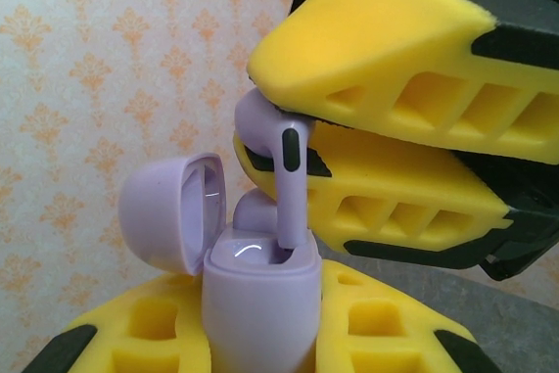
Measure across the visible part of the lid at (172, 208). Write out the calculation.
True size ≈ 1.9 cm
Opposite edges: (172, 159), (172, 271)
Size in the image = 271 - 159 = 112 px
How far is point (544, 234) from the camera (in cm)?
9.3
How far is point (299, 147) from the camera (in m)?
0.068
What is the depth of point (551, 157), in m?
0.076
